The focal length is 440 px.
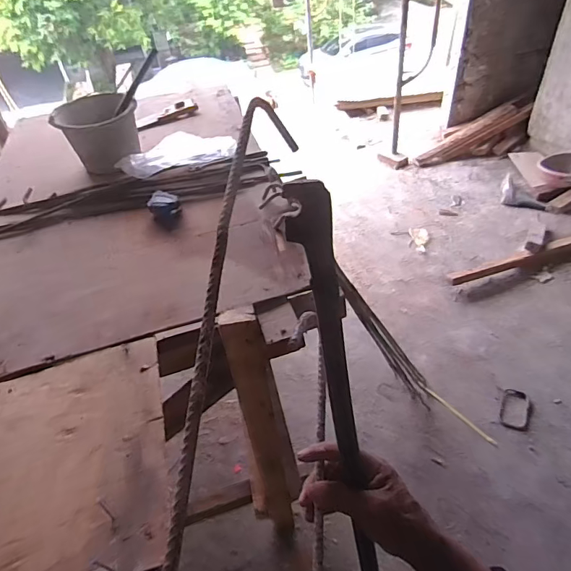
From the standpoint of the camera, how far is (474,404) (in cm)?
163.8

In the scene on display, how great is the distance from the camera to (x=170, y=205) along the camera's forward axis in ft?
3.448

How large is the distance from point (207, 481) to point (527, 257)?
70.26 inches

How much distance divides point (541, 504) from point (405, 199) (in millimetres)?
1795

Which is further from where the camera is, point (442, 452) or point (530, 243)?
point (530, 243)

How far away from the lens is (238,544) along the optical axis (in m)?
1.387

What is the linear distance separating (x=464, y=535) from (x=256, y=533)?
659 mm

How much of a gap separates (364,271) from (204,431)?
1.131m

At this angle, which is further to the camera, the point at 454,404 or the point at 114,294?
the point at 454,404

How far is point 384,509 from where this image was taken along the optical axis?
412mm

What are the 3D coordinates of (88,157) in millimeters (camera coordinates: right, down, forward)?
(-555, -362, 1255)

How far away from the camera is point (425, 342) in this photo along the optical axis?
6.174 feet

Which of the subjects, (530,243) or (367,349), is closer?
(367,349)

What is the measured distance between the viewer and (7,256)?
1030 mm

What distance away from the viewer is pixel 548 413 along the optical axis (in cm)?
159.8

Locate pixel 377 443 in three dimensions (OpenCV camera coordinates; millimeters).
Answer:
(351, 599, 1642)

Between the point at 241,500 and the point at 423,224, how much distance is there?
1809 millimetres

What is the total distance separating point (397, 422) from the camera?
1.640 m

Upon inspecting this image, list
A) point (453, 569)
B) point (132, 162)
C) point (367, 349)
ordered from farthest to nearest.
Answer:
1. point (367, 349)
2. point (132, 162)
3. point (453, 569)

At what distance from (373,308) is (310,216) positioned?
5.868ft

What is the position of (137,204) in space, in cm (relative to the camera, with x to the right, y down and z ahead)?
(-36.9, -20.1, 110.6)

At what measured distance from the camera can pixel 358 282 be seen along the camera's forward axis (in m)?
2.210

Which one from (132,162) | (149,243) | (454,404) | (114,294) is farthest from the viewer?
(454,404)
